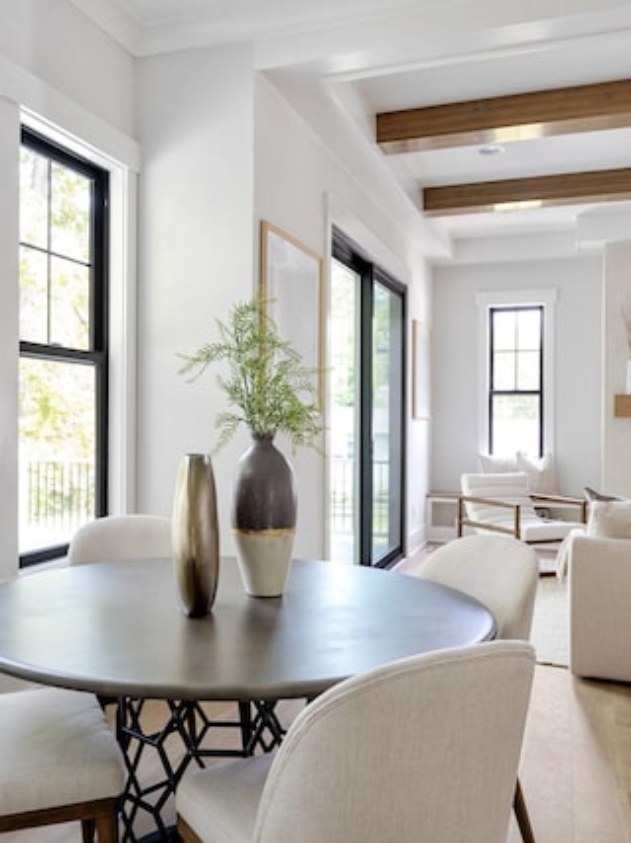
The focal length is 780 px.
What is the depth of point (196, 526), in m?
1.719
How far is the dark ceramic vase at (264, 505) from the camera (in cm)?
185.4
